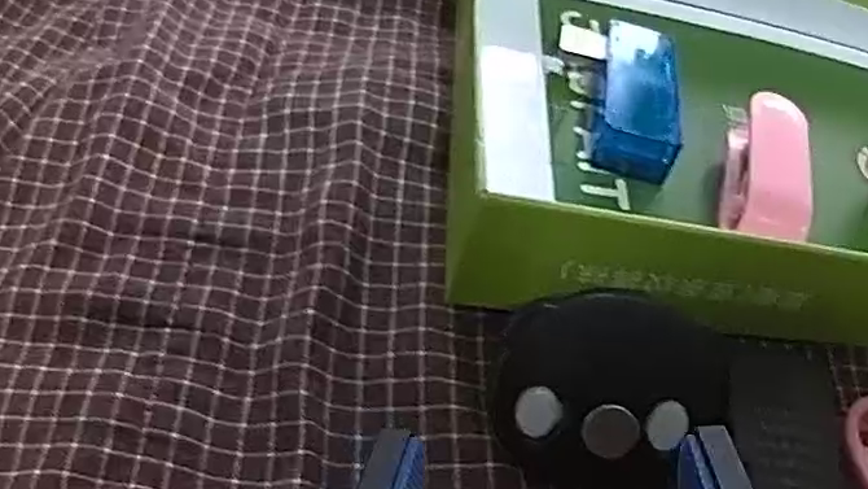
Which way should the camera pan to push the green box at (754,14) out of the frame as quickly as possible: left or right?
left

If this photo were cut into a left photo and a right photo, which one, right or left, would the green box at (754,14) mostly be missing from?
left

